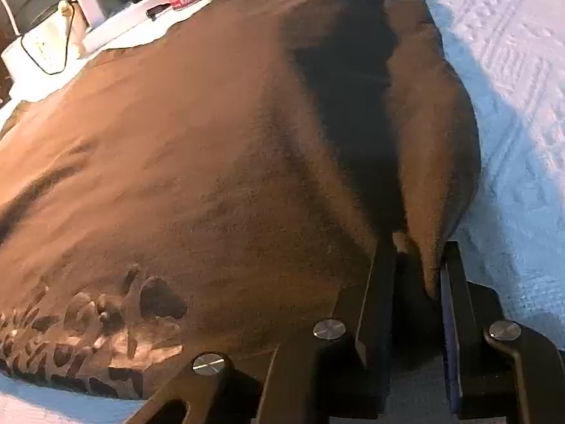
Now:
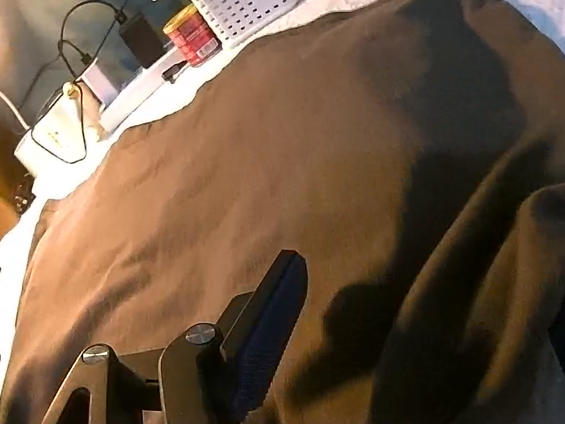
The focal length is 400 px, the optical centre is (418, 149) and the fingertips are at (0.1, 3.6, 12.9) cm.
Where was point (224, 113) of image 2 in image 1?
[182, 51]
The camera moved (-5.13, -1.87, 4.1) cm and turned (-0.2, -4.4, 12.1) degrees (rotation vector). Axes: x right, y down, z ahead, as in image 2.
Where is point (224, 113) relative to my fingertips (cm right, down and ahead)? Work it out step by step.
Match in image 1: (182, 51)
Lens distortion: too large to triangulate
Depth by eye ≈ 25.1 cm
Right of the camera ≈ -13.4 cm
Down from the camera ≈ -2.4 cm
From the fingertips = (right, down, depth) - fingertips = (-13.4, -2.4, 25.1) - (0.1, 3.6, 12.9) = (-13.5, -6.0, 12.2) cm
Between the fingers? no
